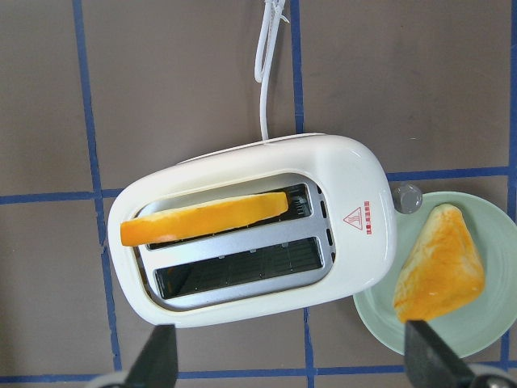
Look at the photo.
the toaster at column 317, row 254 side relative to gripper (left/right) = right
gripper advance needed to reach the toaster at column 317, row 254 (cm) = 14
